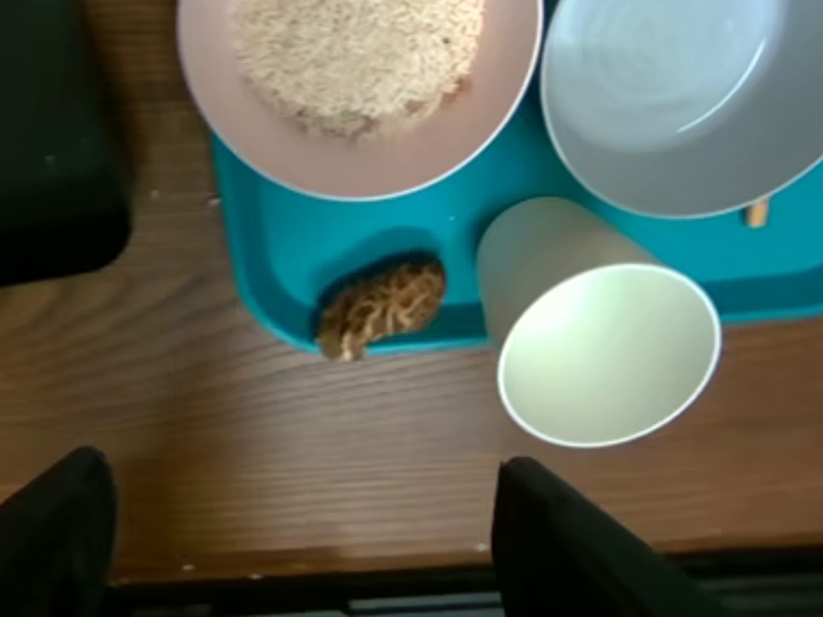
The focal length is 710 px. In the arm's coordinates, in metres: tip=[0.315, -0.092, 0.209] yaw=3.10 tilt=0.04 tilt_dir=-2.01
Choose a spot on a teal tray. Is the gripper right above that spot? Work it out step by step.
Teal tray: pixel (789, 269)
Spot straight below the gripper: (298, 114)
Offset right in the image ≈ 0.231 m
Offset up in the image ≈ -0.074 m
Image right, in the arm's axes = (cos(yaw), sin(yaw)) = (cos(3.10), sin(3.10)) = (-0.999, 0.042)
Image up, in the arm's axes = (-sin(yaw), cos(yaw)) = (-0.042, -0.999)
Move = offset right * image right + offset up * image up = 0.231 * (-0.999, 0.042) + (-0.074) * (-0.042, -0.999) = (-0.228, 0.084) m
Target = tip + move = (0.315, -0.092) + (-0.228, 0.084) = (0.087, -0.008) m
Length of the move = sqrt((-0.228)^2 + 0.084^2) = 0.243 m
Lined up (within 0.02 m)? 0.243 >= 0.02, so no
